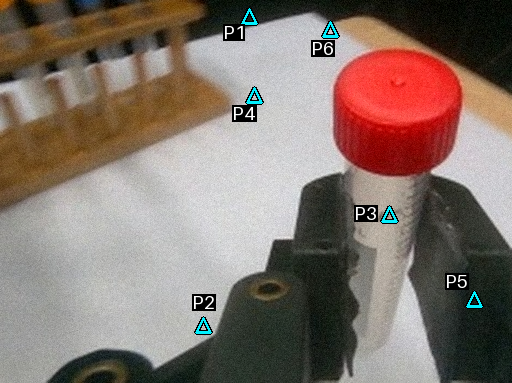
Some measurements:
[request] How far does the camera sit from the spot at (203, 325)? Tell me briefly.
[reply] Approximately 28.1 centimeters.
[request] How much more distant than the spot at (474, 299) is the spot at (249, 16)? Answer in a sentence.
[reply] The spot at (249, 16) sits 120.7 centimeters further back.
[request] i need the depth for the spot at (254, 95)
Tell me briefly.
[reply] Somewhere near 46.2 centimeters.
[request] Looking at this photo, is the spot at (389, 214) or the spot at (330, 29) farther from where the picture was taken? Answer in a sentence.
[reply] My answer is the spot at (330, 29).
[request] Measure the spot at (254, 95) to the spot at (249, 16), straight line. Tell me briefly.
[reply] Close to 89.7 centimeters.
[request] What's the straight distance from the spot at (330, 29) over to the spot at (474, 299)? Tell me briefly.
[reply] About 54.8 centimeters, straight-line.
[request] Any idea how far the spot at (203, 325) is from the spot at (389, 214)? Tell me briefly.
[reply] approx 22.4 centimeters
